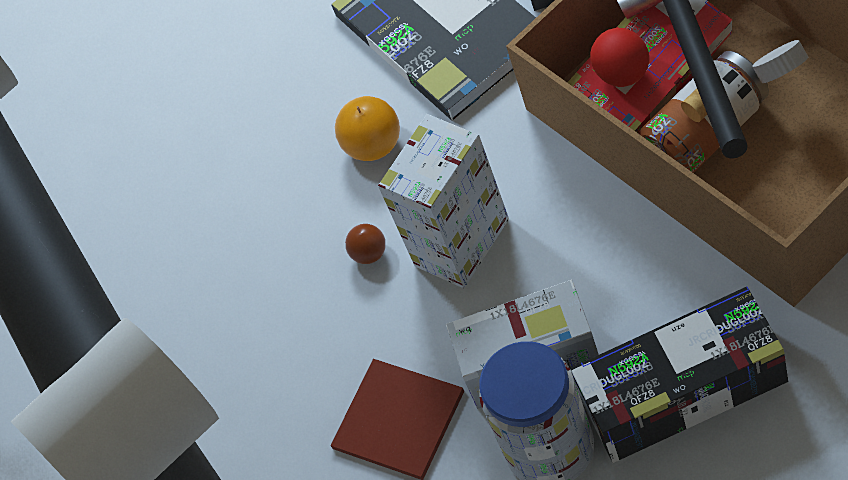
**Question:** What's the distance to the tile at pixel x=397, y=419 from the camera position? Reply in plain English.
**Answer:** It's about 1.97 m away.

**Question:** What's the distance to the box at pixel x=521, y=323 from the camera position? Reply in plain English.
**Answer:** It's about 1.92 m away.

**Question:** What's the distance to the book at pixel x=440, y=43 from the camera position? Reply in plain English.
**Answer:** It's about 2.18 m away.

**Question:** What's the distance to the cap at pixel x=780, y=61 from the camera position? Reply in plain English.
**Answer:** It's about 1.98 m away.

**Question:** What's the distance to the spot at x=35, y=455 from the camera position? Reply in plain English.
**Answer:** It's about 2.06 m away.

**Question:** What's the distance to the spot at x=815, y=2 from the camera position? Reply in plain English.
**Answer:** It's about 2.03 m away.

**Question:** depth of the spot at x=491, y=27
Reply in plain English.
**Answer:** 2.18 m or so.

**Question:** How far is the spot at x=786, y=175 from where the picture was taken? Reply in plain English.
**Answer:** Its depth is about 2.02 m.

